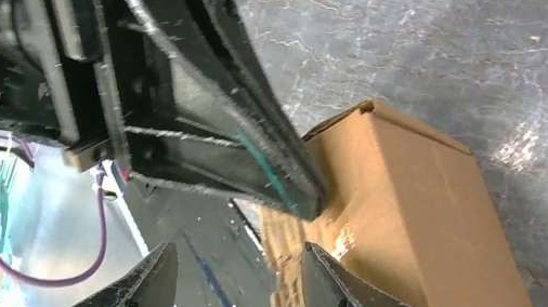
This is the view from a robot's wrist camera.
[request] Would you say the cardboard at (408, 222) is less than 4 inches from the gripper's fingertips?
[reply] yes
